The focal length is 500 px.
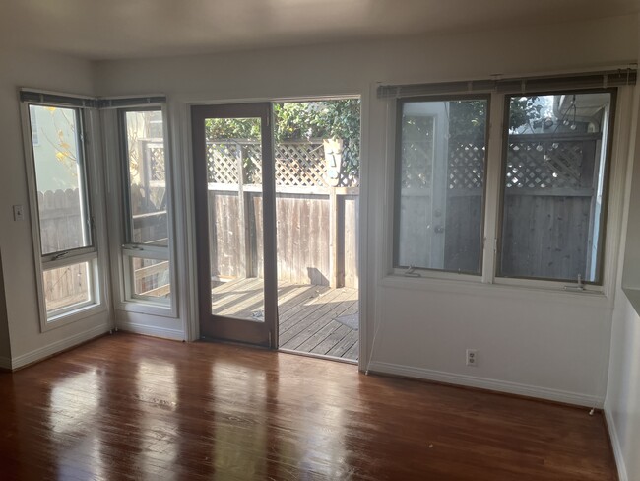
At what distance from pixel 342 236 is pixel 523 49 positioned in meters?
3.50

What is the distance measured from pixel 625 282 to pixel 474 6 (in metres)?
1.75

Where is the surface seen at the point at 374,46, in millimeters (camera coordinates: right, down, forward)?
(374, -1325, 3445)

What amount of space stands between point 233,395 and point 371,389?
37.0 inches

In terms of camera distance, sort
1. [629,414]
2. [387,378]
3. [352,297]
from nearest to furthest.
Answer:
[629,414]
[387,378]
[352,297]

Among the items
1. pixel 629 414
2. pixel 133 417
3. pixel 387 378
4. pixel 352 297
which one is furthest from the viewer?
pixel 352 297

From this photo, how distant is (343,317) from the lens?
5172mm

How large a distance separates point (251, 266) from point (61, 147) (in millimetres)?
1831

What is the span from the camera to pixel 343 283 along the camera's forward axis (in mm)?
6402

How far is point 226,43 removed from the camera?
3.58m

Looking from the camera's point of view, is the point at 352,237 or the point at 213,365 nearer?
the point at 213,365

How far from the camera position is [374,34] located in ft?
10.7

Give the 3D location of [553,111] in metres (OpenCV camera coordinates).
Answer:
(1.46, -0.80, 3.13)

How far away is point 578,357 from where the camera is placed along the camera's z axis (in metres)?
3.17

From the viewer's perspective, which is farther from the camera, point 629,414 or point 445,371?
point 445,371

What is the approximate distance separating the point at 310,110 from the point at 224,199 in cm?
288

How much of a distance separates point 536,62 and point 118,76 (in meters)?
3.27

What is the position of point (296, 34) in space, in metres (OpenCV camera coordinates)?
(-0.15, -1.34, 3.27)

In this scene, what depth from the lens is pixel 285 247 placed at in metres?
6.57

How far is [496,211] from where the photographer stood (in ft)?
10.8

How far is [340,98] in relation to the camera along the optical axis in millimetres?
3639

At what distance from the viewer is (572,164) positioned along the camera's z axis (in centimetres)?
312
